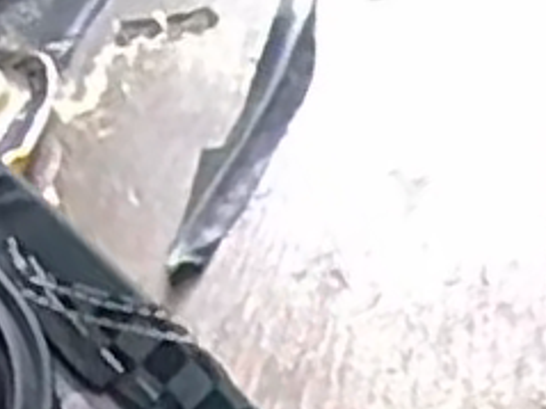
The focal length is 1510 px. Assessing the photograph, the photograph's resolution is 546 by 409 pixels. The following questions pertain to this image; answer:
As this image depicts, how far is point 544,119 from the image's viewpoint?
3.553ft

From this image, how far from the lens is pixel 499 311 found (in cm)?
96.7

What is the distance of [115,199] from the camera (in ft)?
3.456

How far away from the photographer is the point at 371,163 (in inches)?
41.98

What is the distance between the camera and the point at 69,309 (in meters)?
0.478

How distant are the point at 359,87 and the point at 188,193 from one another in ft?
0.511

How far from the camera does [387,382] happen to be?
93.4 centimetres

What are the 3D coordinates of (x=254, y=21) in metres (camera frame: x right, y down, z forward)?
(-0.014, -0.141, 1.168)

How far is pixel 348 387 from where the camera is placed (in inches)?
36.79

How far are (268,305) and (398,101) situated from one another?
209 millimetres

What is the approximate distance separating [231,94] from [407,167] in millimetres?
151

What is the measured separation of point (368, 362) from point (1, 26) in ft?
1.449

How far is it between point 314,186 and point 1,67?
0.242 m

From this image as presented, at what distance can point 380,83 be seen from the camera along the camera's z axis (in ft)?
3.675

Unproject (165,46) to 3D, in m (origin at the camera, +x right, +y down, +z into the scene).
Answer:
(-0.082, -0.121, 1.166)

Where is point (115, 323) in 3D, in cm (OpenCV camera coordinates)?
(-4.9, 3.7, 47.3)

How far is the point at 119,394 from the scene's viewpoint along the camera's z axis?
46.4cm
